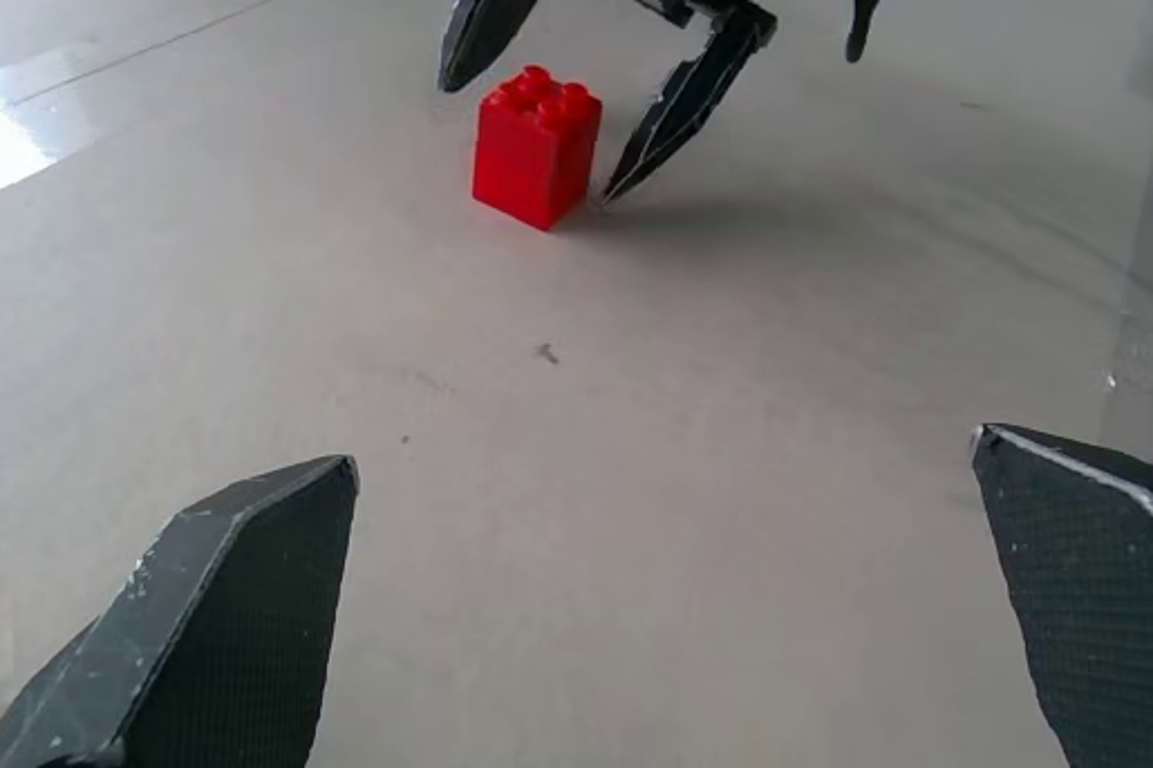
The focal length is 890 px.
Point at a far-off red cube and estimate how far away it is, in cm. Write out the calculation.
Position in the image: (538, 126)
Edges: (520, 218), (548, 75)
Size in the image = sqrt((548 - 520)**2 + (218 - 75)**2) = 146 px
Real size ~ 4.6 cm
Distance = focal length * real size / size in the image = 890 * 4.6 / 146 = 28.0 cm
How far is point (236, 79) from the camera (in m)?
0.341
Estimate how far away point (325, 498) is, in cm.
9.1
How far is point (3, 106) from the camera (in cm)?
30.8
